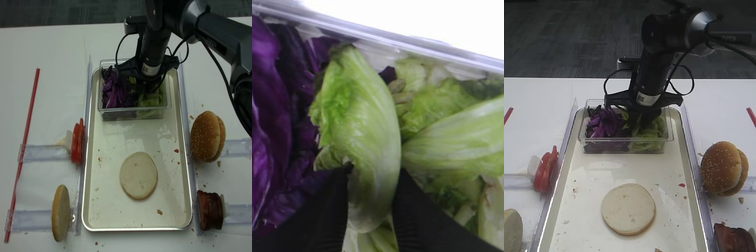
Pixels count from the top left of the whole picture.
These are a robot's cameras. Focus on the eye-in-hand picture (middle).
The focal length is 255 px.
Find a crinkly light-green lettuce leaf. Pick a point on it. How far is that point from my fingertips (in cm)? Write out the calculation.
Where the fingertips would meet: at (370, 189), depth ~ 11.9 cm
Crinkly light-green lettuce leaf: at (358, 131), depth ~ 10.3 cm
Forward = object depth - fingertip depth = 10.3 - 11.9 = -1.6 cm
Right of the fingertips ~ -0.5 cm
Down from the fingertips ~ -2.8 cm
Total distance = sqrt(forward**2 + right**2 + down**2) = sqrt((-1.6)**2 + (-0.5)**2 + (-2.8)**2) = 3.3 cm
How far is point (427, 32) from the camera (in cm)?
13.1
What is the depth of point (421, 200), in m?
0.087
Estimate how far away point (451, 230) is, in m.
0.071
